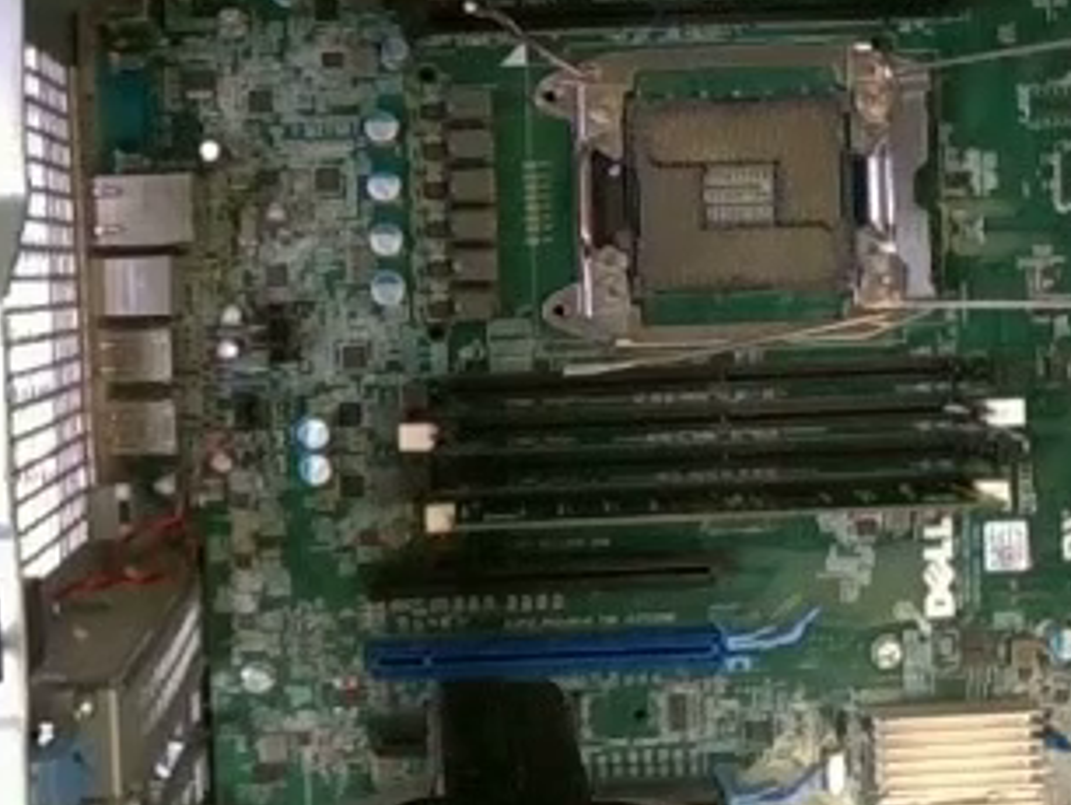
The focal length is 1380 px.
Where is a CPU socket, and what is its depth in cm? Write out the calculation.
Position in the image: (740, 169)
Opposite edges: (578, 199), (914, 188)
Span in pixels = sqrt((914 - 578)**2 + (199 - 188)**2) = 336 px
Actual span ~ 8.5 cm
Depth = focal length * actual span / span in pixels = 1380 * 8.5 / 336 = 34.9 cm
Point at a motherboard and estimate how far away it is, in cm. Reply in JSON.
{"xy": [694, 288], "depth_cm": 35.3}
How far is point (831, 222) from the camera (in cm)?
35.2
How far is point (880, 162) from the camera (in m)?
0.35
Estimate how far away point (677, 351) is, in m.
0.35
